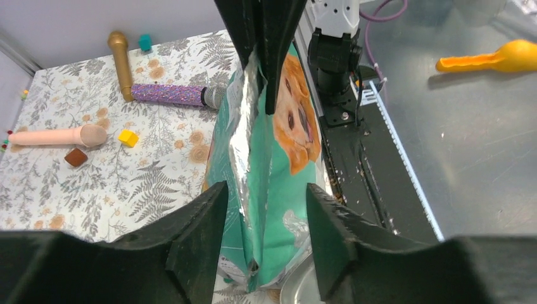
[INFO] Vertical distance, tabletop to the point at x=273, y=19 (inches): 15
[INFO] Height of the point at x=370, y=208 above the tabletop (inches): 0
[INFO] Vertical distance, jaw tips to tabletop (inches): 12
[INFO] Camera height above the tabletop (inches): 18
